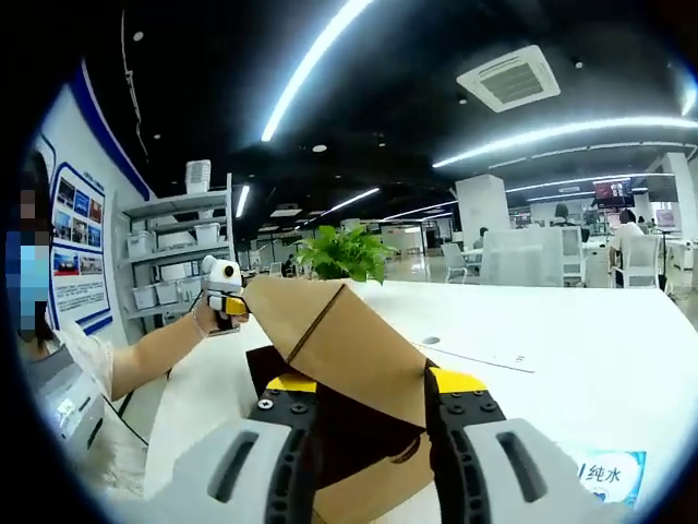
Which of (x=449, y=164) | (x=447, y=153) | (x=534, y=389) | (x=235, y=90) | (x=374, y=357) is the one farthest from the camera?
(x=449, y=164)

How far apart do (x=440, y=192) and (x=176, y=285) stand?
5.328 meters

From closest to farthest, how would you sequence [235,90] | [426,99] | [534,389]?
[534,389] < [235,90] < [426,99]

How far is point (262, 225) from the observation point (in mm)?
5170

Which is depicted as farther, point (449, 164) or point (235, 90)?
point (449, 164)

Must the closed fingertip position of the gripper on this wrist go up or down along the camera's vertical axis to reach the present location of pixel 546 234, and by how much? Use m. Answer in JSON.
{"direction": "up", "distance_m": 0.208}

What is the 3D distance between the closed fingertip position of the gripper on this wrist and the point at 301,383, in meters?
0.057

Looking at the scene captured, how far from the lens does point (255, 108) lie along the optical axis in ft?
6.167

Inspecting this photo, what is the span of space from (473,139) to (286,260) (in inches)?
185.76

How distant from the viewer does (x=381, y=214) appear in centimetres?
523.8

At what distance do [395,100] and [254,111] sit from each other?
1.623 meters

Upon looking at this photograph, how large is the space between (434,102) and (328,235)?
2424 millimetres

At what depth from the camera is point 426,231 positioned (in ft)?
16.623

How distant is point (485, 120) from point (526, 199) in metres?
3.046

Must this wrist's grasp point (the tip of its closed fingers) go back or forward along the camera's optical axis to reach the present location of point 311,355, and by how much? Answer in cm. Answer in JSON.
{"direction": "back", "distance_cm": 3.9}

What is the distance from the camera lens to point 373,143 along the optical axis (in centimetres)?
317.8

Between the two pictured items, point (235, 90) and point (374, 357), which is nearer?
point (374, 357)

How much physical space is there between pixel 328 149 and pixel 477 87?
7.701 feet

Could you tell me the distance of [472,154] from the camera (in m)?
3.342

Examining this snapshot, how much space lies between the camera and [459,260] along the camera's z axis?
2928 millimetres

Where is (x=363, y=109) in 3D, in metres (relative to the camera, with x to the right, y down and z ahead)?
(-0.062, -1.880, 2.296)

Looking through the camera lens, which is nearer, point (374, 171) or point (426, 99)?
point (426, 99)

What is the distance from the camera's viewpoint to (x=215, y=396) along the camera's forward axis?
30.5 centimetres

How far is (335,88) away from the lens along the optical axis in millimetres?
1860

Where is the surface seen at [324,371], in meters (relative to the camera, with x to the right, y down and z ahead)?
(-0.019, 0.045, 0.091)

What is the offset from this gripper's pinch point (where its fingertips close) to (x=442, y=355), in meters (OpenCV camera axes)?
(0.135, 0.122, 0.291)

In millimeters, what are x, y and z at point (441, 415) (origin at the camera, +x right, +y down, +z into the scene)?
(25, 52, 66)
